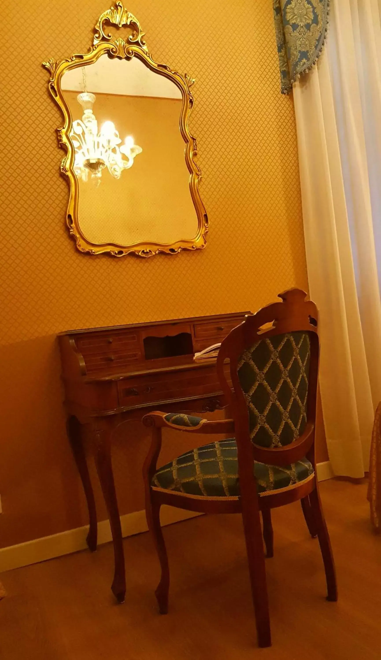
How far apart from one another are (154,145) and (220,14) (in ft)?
2.95

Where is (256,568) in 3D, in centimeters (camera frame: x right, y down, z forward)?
(20, 71, 157)

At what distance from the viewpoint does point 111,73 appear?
2609 mm

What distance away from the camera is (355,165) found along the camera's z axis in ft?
10.1

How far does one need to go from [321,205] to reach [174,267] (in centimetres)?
98

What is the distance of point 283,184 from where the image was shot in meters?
3.09

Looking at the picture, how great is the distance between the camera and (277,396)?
1.62 meters

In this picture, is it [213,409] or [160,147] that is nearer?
[213,409]

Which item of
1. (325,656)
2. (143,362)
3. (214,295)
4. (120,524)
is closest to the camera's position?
(325,656)

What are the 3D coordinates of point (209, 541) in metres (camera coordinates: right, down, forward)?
(0.09, 0.97, 2.40)

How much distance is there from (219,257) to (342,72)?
1.34m

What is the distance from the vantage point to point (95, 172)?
2.55 m

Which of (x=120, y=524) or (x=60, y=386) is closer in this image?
(x=120, y=524)

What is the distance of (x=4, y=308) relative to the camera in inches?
92.8

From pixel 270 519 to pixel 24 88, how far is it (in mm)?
2258

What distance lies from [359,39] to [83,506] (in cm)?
308

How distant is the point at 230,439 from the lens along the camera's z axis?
2021 mm

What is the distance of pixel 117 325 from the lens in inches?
102

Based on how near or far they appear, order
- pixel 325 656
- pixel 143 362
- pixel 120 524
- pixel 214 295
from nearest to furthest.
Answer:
pixel 325 656
pixel 120 524
pixel 143 362
pixel 214 295

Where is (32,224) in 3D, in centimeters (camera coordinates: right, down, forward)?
(-73, -49, 242)

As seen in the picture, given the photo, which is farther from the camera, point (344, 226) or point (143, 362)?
point (344, 226)

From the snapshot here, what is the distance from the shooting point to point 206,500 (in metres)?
1.64

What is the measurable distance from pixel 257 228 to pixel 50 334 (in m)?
1.32
